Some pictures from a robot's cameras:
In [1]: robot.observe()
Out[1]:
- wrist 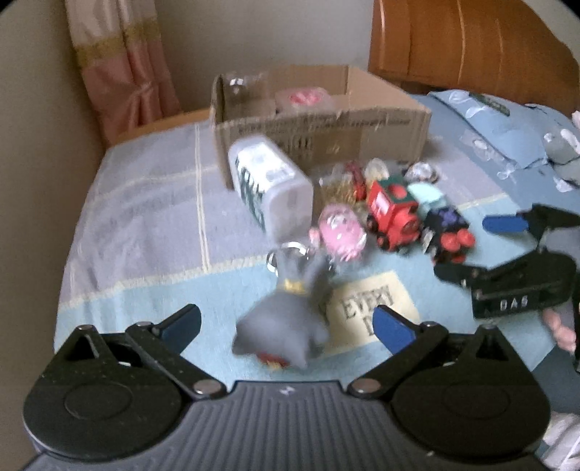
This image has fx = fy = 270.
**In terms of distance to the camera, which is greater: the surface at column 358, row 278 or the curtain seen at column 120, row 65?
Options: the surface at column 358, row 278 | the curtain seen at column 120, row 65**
the curtain seen at column 120, row 65

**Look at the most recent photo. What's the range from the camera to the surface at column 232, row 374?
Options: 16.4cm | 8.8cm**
16.4cm

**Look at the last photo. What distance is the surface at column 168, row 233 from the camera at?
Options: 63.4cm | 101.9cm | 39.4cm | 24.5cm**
24.5cm

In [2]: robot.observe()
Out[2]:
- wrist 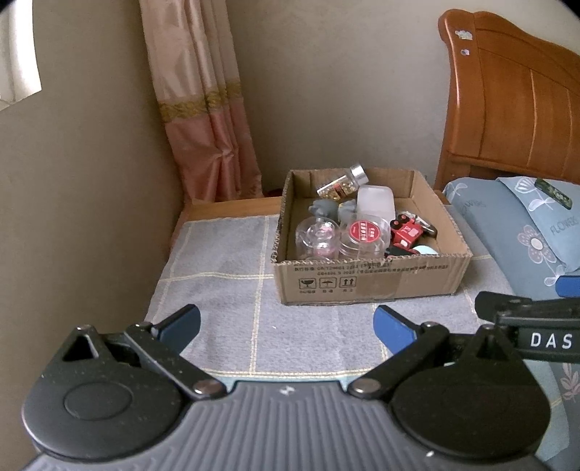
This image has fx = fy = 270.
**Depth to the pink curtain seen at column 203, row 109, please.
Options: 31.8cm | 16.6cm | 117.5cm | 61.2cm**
61.2cm

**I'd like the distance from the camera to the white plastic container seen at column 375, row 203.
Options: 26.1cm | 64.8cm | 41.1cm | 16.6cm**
41.1cm

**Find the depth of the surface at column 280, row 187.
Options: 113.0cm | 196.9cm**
113.0cm

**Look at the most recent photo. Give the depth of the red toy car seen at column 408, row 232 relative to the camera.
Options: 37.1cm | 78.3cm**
37.1cm

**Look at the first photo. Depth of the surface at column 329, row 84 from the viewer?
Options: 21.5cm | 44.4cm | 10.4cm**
44.4cm

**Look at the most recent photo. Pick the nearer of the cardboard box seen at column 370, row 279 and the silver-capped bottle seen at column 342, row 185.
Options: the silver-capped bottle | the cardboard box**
the cardboard box

